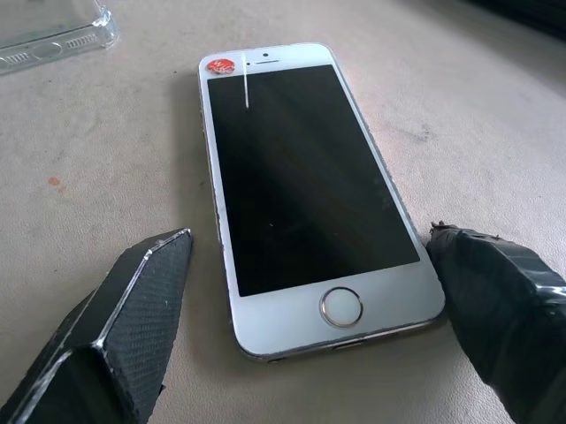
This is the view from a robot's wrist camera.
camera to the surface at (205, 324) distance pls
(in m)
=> ~0.092 meters
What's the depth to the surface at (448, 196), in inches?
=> ~4.4 inches
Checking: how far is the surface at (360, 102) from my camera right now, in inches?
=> ~5.3 inches
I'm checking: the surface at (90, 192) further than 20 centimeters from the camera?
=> No
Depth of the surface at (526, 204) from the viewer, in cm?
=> ~11.1 centimeters
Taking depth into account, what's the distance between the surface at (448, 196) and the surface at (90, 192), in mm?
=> ~117 millimeters
